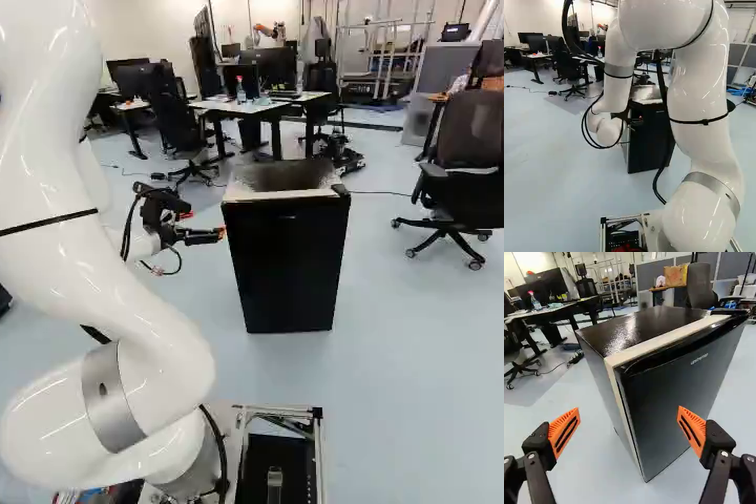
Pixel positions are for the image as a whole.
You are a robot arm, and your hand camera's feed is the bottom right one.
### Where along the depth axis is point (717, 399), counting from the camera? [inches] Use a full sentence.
Relative to the camera, point (717, 399) sits at a depth of 43.7 in.

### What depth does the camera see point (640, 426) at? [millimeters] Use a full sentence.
The z-distance from the camera to point (640, 426) is 360 mm.

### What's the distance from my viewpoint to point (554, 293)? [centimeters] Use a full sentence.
From the lens, point (554, 293) is about 194.9 cm away.

